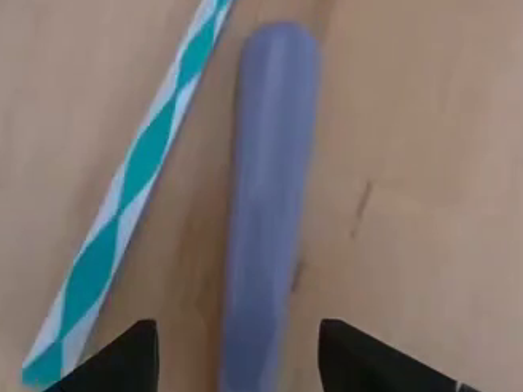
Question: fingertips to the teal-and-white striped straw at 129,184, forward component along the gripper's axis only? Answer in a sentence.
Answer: Counting only the direction the gripper points, the teal-and-white striped straw at 129,184 is ahead of the jaw tips by 0.9 inches.

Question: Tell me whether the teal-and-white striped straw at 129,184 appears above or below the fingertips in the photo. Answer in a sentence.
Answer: In the photo, the teal-and-white striped straw at 129,184 is above the fingertips.

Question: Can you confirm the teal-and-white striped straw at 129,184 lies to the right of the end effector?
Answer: no

